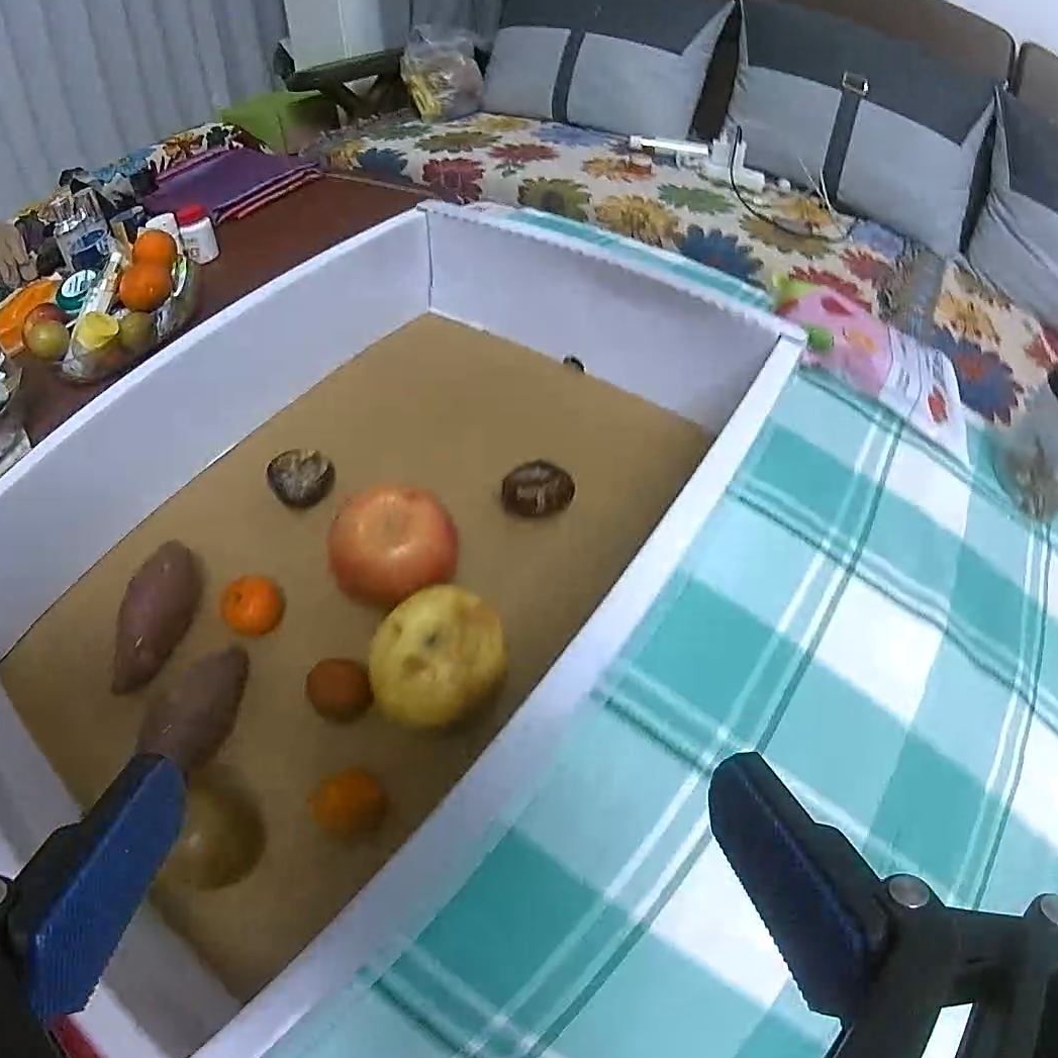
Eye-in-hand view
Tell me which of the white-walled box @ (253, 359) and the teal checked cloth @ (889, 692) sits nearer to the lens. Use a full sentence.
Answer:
Between the white-walled box @ (253, 359) and the teal checked cloth @ (889, 692), the lens is nearest to the teal checked cloth.
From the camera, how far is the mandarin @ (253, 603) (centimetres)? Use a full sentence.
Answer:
The mandarin @ (253, 603) is at a depth of 31.7 centimetres.
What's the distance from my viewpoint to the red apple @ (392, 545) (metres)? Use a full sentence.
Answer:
The camera sees the red apple @ (392, 545) at a depth of 0.300 metres.
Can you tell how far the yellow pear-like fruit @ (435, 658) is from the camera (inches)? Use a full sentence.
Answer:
In camera coordinates, the yellow pear-like fruit @ (435, 658) has a depth of 10.3 inches.
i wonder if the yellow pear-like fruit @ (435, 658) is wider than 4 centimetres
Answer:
Yes
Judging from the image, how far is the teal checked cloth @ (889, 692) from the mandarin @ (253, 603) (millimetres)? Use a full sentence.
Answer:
A straight line from the teal checked cloth @ (889, 692) to the mandarin @ (253, 603) would be 360 millimetres long.
